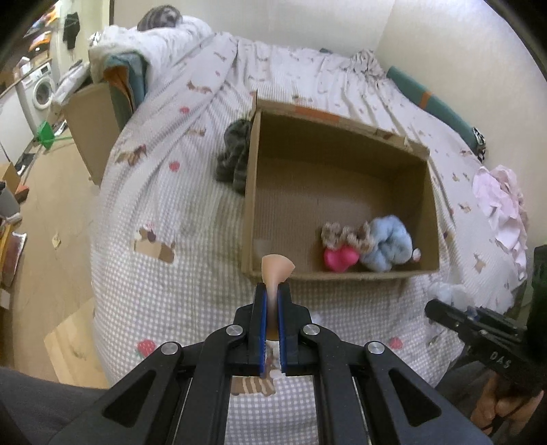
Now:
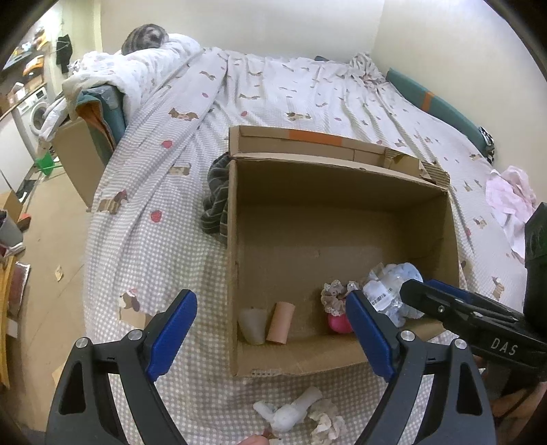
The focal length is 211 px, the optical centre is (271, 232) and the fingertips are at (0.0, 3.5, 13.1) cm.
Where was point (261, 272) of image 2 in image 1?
[269, 211]
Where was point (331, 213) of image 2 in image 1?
[329, 172]
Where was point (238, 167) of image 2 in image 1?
[261, 119]
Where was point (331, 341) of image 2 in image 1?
[327, 272]
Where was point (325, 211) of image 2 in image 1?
[325, 169]
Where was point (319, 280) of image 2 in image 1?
[319, 222]
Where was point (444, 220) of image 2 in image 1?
[424, 183]
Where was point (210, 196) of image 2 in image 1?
[225, 152]
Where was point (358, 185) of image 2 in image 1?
[353, 148]
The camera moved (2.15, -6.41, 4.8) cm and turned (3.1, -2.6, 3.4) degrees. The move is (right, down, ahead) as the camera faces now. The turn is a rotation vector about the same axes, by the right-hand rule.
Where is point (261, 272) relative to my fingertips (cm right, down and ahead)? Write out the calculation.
Same point in image 1: (269, 211)
Lens distortion: small
Without the rotation = (269, 211) rotated by (-3.1, 2.6, -3.4) degrees = (278, 222)
Parallax in y = 222 − 272 = -50 px
Pixels from centre = 222 − 232 = -10 px
Depth = (focal length × move down − pixels from centre × move ahead) ÷ parallax = (211 × (-6.41) − (-10) × 4.8) ÷ (-50) = (-1352.51 − (-48)) ÷ (-50) = -1304.51 ÷ (-50) = 26.1 cm
Right of the camera = (x − centre x) × depth ÷ focal length = (261 − 271) × 26.1 ÷ 211 = -1.2 cm
Down from the camera = (y − centre y) × depth ÷ focal length = (272 − 232) × 26.1 ÷ 211 = 4.9 cm
Offset = (right, down, depth) − fingertips = (-1.2, 4.9, 26.1) − (0.0, 3.5, 13.1) = (-1.2, 1.4, 13.0) cm
Between the fingers? no
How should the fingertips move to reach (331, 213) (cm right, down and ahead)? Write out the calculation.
Same point in image 1: (329, 172)
Lens distortion: too large to triangulate
Depth by eye ≈ 28.8 cm
Right of the camera ≈ 8.4 cm
Down from the camera ≈ -2.7 cm
Offset = (right, down, depth) − fingertips = (8.4, -2.7, 28.8) − (0.0, 3.5, 13.1) = (8.4, -6.2, 15.7) cm
Between the fingers? no
